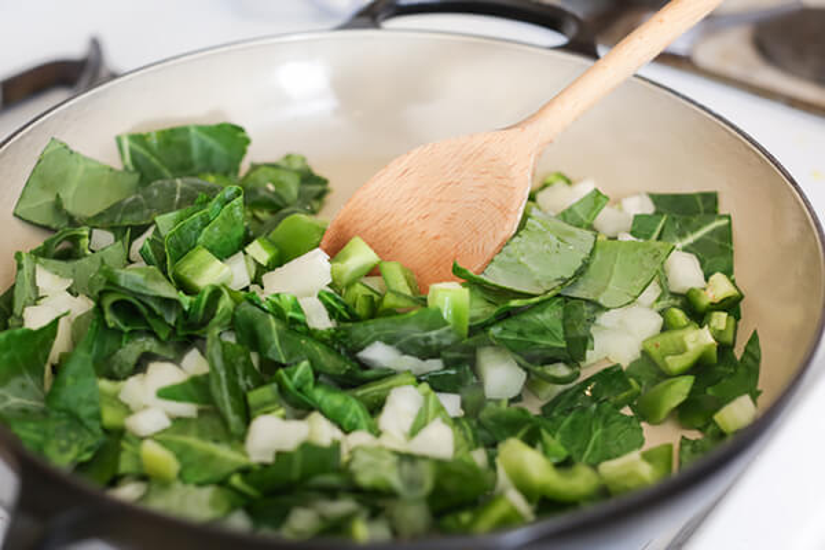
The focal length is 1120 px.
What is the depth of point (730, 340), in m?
0.352
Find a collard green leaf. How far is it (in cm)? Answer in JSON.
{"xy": [297, 347], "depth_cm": 33.2}
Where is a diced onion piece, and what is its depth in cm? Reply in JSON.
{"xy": [300, 275], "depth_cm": 35.5}
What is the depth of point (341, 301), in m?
0.350
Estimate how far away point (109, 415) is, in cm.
31.4
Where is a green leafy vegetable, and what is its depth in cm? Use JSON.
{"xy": [183, 151], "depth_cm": 41.8}
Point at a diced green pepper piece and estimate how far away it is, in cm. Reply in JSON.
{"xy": [545, 475], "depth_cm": 29.7}
